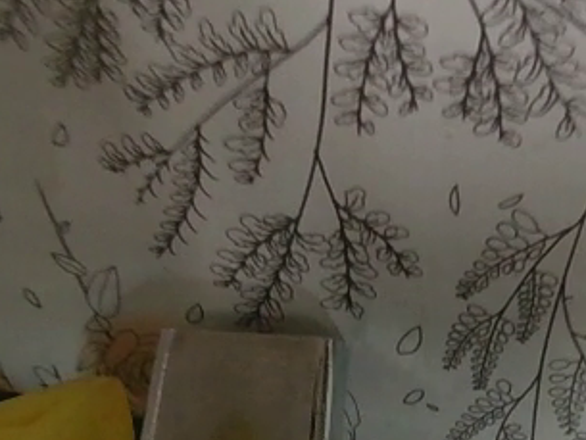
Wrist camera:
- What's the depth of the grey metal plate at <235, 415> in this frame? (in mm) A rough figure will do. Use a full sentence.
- In camera coordinates, the grey metal plate at <235, 415> has a depth of 119 mm.
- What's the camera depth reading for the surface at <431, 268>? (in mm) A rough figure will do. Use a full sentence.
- Along the camera's viewing axis, the surface at <431, 268> is 116 mm out.
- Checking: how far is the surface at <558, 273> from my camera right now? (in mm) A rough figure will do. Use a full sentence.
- The surface at <558, 273> is at a depth of 112 mm.
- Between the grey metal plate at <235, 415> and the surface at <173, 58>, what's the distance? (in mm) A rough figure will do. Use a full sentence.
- A string stretched from the grey metal plate at <235, 415> to the surface at <173, 58> would measure 54 mm.
